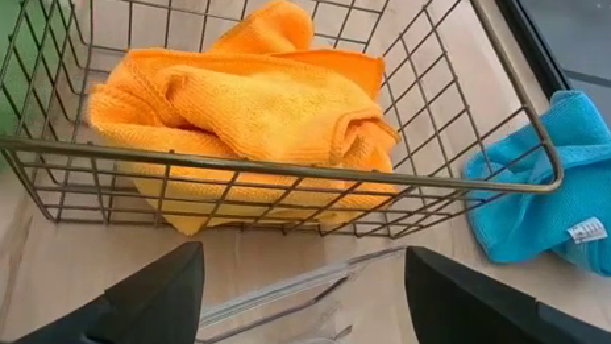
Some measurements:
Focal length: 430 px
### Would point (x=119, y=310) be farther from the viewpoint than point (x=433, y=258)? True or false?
false

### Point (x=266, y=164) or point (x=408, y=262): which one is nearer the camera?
point (x=408, y=262)

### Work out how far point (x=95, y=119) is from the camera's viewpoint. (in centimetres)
19.6 cm

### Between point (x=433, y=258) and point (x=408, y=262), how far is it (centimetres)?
1.0 cm

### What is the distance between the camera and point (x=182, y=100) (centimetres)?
21.0 cm

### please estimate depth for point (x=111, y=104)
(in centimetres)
20.1 cm

